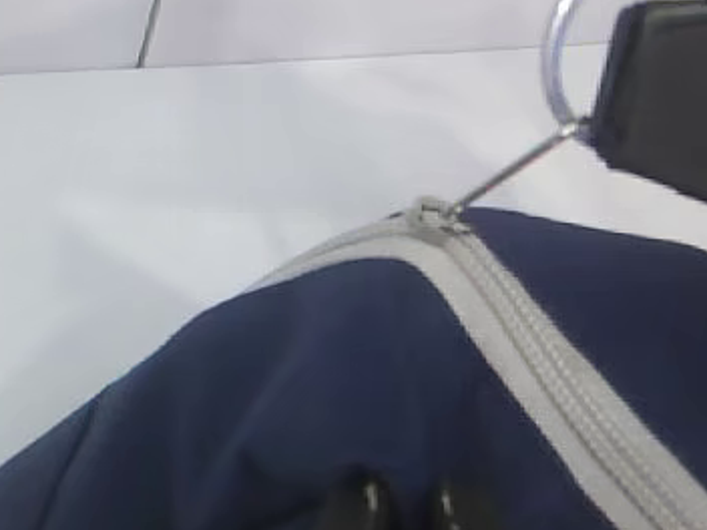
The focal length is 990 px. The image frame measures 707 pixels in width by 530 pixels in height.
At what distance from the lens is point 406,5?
509mm

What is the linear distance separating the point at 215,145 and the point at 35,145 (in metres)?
0.08

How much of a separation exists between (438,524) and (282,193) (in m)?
0.36

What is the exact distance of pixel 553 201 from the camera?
1.704 ft

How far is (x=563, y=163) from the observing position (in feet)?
1.78

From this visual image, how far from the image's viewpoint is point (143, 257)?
0.41 metres

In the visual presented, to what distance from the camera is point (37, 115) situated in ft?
1.41

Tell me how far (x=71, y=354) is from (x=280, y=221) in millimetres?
117

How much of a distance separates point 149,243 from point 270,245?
0.173ft

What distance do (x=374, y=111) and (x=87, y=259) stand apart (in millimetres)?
181

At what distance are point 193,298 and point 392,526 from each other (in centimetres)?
30.5

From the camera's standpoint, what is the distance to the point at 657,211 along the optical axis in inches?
21.57

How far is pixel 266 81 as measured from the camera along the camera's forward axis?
49.4 cm

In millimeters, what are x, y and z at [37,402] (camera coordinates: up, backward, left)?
(-48, -350, 110)

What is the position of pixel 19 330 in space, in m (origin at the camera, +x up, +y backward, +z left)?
(-0.024, -0.365, 0.121)

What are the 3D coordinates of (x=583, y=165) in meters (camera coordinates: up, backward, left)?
(0.055, -0.548, -0.128)

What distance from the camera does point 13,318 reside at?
36.7 cm

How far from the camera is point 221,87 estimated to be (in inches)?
18.95
